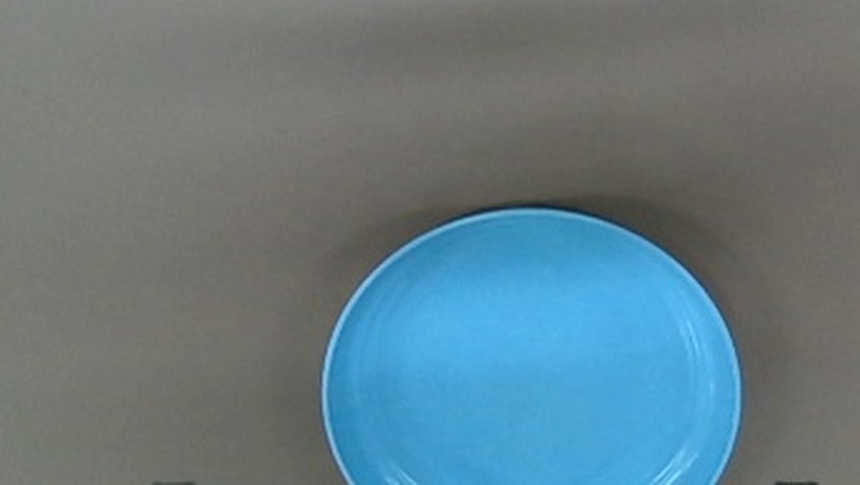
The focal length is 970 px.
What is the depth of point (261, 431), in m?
0.49
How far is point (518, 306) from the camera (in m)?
0.47
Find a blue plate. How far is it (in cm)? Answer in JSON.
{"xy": [533, 388], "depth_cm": 47.6}
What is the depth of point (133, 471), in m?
0.49
